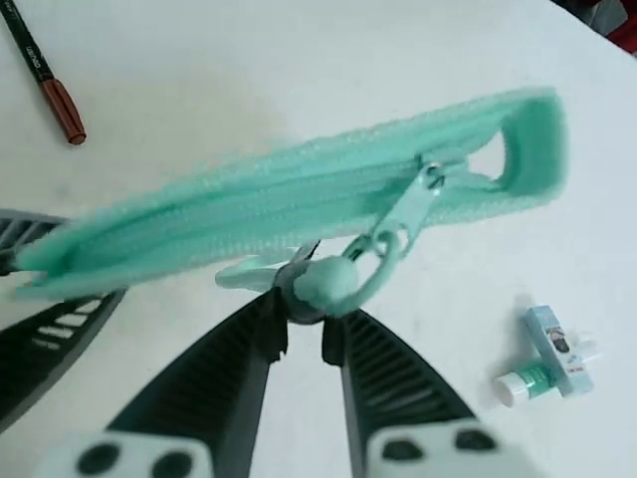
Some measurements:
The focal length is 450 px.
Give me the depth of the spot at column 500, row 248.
0.334 m
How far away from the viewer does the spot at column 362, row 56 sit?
0.335 m
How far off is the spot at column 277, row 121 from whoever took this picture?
0.312 m
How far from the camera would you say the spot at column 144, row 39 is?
0.302 m
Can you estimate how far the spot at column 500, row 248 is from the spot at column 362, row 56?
0.176 m
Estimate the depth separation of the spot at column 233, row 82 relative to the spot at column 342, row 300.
0.181 m
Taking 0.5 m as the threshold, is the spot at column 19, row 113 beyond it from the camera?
No
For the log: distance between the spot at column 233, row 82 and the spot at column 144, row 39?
0.063 m
